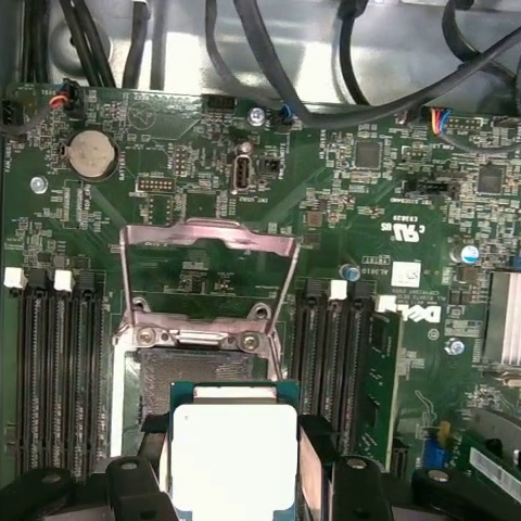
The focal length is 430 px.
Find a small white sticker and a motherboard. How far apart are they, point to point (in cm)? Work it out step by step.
Small white sticker: at (407, 274), depth ~ 20.0 cm
Motherboard: at (189, 185), depth ~ 19.4 cm
Offset across the image ~ 10.9 cm
Depth offset = 20.0 - 19.4 = 0.6 cm
Distance = sqrt(offset across the image**2 + depth offset**2) = sqrt(10.9**2 + 0.6**2) = 10.9 cm
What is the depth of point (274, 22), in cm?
20.3
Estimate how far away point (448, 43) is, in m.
0.184
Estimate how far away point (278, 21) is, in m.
0.203
